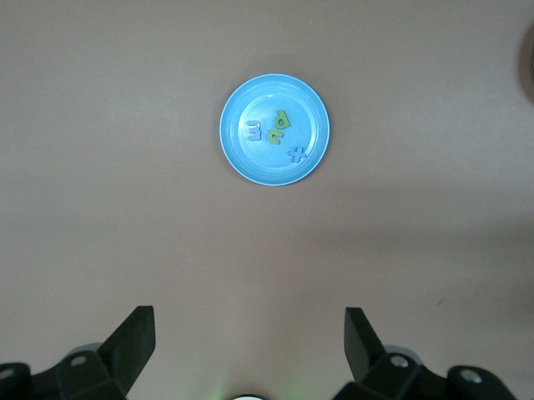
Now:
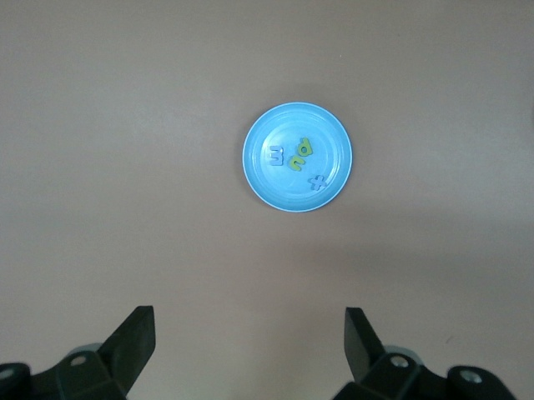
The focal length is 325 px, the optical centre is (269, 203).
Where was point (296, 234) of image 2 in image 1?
[281, 208]
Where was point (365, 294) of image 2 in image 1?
[354, 263]
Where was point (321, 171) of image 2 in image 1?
[300, 142]
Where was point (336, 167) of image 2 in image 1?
[315, 138]
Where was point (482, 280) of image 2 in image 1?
[471, 240]
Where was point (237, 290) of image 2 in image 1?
[227, 268]
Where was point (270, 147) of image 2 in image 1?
[247, 123]
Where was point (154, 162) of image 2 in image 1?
[134, 147]
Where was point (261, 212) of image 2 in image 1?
[244, 189]
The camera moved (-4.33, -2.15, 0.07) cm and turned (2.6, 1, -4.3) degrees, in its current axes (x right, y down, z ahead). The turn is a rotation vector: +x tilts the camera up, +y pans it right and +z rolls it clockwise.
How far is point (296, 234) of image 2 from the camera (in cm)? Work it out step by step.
Match in image 1: (281, 208)
Lens distortion: small
With the camera's turn undone = (281, 208) rotated by (-2.6, -1, 4.3) degrees = (274, 223)
Disparity in x = 274 − 296 = -22 px
Pixels from centre = 274 − 269 = 5 px
Depth = (focal length × move right − pixels from centre × move ahead) / disparity = (325 × (-4.33) − 5 × 0.07) / (-22) = (-1407.25 − 0.35) / (-22) = -1407.6 / (-22) = 64.0 cm
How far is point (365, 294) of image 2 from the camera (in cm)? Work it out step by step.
Match in image 1: (354, 263)
Lens distortion: small
With the camera's turn undone = (354, 263) rotated by (-2.6, -1, 4.3) degrees = (343, 284)
Disparity in x = 343 − 365 = -22 px
Pixels from centre = 343 − 269 = 74 px
Depth = (focal length × move right − pixels from centre × move ahead) / disparity = (325 × (-4.33) − 74 × 0.07) / (-22) = (-1407.25 − 5.18) / (-22) = -1412.43 / (-22) = 64.2 cm
